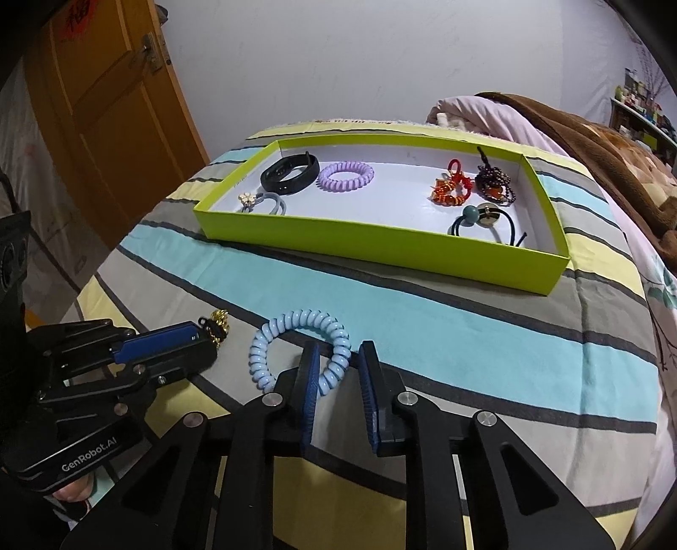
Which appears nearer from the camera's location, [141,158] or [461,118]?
[461,118]

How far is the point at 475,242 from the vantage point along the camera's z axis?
0.391 feet

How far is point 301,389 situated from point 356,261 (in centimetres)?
10.0

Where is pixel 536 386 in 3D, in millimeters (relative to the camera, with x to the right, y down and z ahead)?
(102, 52, 96)

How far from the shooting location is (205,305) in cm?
16.7

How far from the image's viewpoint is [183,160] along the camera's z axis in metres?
0.836

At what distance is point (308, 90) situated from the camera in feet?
3.104

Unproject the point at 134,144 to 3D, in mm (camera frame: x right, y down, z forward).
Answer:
(-863, -598, 733)

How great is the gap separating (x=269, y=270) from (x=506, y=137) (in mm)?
504

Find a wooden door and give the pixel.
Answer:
(111, 122)

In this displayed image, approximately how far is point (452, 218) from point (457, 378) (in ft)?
0.391

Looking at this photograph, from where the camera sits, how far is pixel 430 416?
0.222 ft

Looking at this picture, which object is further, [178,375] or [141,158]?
[141,158]

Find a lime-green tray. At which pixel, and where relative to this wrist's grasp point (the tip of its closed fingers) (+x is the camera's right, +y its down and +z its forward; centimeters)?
(380,249), offset (2.4, -5.7, 2.1)

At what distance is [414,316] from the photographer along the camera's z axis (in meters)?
0.136

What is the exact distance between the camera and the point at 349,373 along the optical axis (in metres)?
0.123

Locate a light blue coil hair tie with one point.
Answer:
(302,349)

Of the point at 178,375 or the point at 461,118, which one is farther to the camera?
the point at 461,118

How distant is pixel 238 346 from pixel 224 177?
266 millimetres

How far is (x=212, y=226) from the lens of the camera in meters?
0.196
